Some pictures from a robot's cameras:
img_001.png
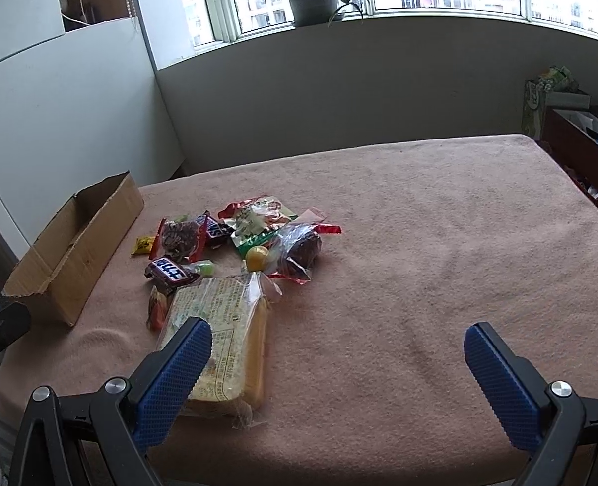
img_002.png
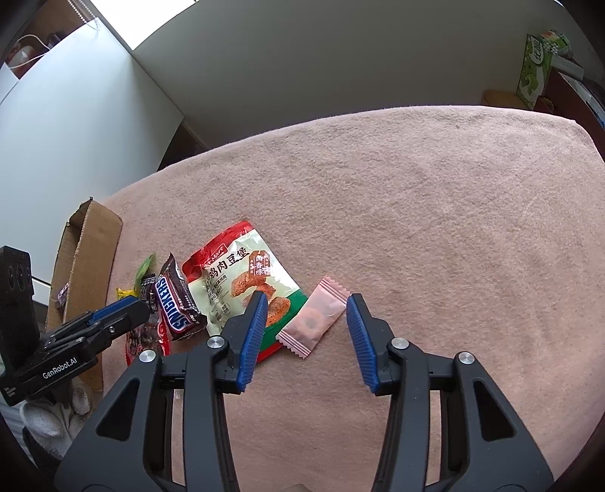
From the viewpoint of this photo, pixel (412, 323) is 12 cm away.
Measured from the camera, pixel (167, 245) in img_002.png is 20 cm away.
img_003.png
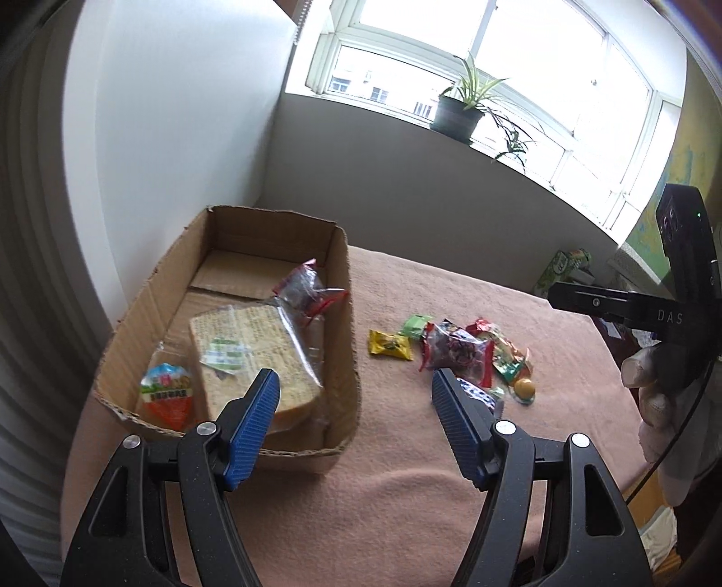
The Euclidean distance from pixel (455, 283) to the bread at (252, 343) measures 33 cm.
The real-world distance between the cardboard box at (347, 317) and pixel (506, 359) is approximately 23 cm.
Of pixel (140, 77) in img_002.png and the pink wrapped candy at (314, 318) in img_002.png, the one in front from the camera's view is the pink wrapped candy at (314, 318) in img_002.png.
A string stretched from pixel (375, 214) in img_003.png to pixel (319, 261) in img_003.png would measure 52 cm.
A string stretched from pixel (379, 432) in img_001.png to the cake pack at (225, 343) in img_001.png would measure 11 cm.
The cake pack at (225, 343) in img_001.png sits 19 cm from the camera.
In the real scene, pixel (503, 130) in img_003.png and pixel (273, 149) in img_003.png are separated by 61 cm, point to point.
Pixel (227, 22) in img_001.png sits 120 cm from the camera.
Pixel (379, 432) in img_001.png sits 16 cm from the camera.
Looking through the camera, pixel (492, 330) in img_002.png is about 10 cm away.
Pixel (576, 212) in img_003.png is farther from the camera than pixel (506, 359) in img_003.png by 46 cm.
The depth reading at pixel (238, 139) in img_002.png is 74 cm.
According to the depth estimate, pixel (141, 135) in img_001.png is 73 cm from the camera.
